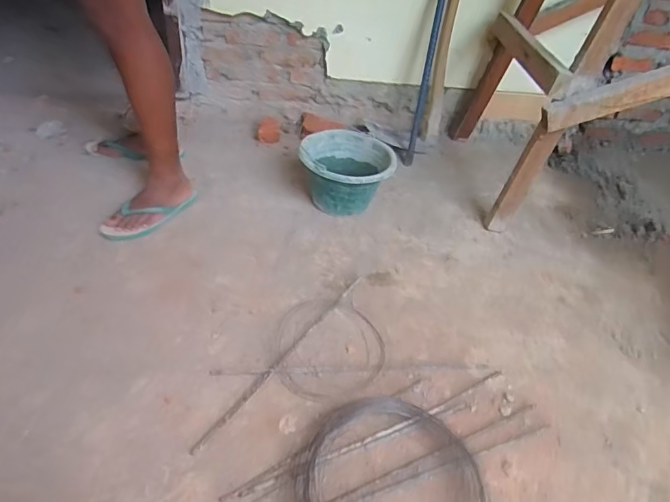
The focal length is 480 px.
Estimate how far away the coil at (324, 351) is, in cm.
98.7
